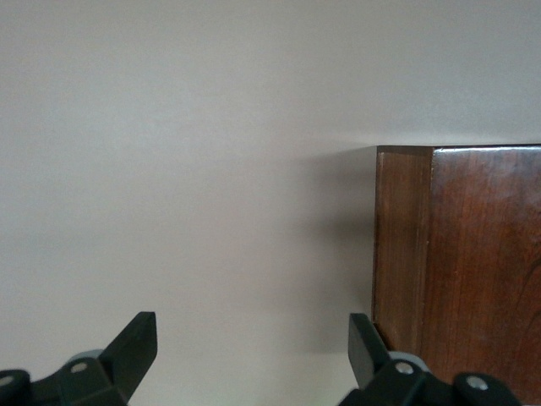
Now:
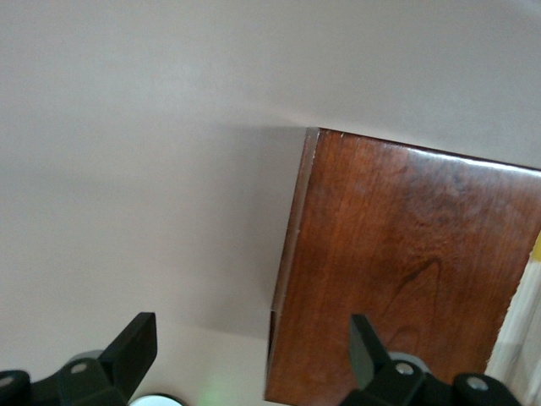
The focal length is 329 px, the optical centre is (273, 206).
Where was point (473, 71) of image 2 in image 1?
[520, 63]
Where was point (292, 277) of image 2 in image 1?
[428, 285]
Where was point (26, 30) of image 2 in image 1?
[105, 111]
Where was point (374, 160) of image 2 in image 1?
[486, 165]
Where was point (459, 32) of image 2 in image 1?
[500, 31]
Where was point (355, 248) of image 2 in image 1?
[481, 246]
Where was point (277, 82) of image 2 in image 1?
[342, 110]
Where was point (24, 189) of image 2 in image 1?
[119, 257]
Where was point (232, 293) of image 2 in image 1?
[331, 314]
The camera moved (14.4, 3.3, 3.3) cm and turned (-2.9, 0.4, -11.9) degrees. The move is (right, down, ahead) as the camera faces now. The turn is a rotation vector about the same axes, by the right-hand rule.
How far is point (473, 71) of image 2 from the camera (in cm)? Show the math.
Same point in image 1: (520, 63)
Lens distortion: small
With the camera's turn undone = (520, 63) rotated by (2.9, -0.4, 11.9) degrees = (547, 99)
Disparity in x = 547 - 473 = 74 px
Pixels from centre = 547 - 273 = 274 px
Depth = (focal length × move right - pixels from centre × move ahead) / disparity = (329 × 14.4 - 274 × 3.3) / 74 = (4737.6 - 904.2) / 74 = 3833.4 / 74 = 51.8 cm
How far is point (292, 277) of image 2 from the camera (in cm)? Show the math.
Same point in image 1: (428, 285)
Lens distortion: small
With the camera's turn undone = (428, 285) rotated by (2.9, -0.4, 11.9) degrees = (406, 297)
Disparity in x = 406 - 292 = 114 px
Pixels from centre = 406 - 273 = 133 px
Depth = (focal length × move right - pixels from centre × move ahead) / disparity = (329 × 14.4 - 133 × 3.3) / 114 = (4737.6 - 438.9) / 114 = 4298.7 / 114 = 37.7 cm
